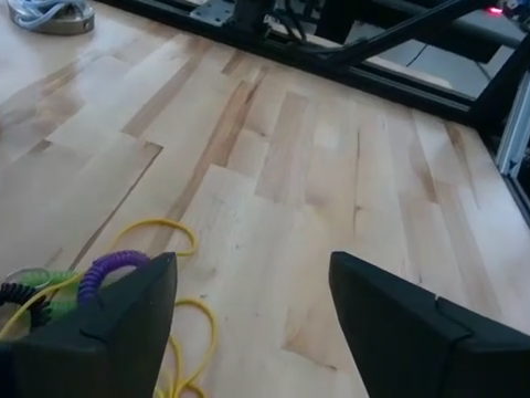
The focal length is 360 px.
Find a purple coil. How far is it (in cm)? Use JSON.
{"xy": [108, 263], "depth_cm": 20.1}
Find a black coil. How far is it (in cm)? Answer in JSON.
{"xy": [16, 293], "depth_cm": 17.7}
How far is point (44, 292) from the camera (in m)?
0.178
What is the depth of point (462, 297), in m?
0.266
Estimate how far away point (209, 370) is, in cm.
18.7
